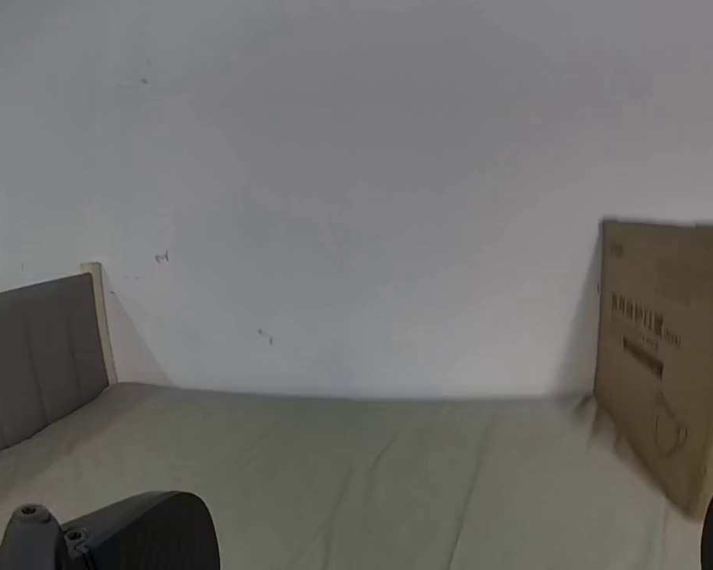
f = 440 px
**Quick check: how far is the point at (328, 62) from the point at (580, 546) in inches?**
about 48 inches

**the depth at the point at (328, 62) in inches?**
about 43 inches

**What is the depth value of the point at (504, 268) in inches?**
about 43 inches

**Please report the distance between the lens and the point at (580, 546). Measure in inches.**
about 21 inches

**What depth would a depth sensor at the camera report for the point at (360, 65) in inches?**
about 43 inches

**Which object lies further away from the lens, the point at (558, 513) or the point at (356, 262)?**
the point at (356, 262)

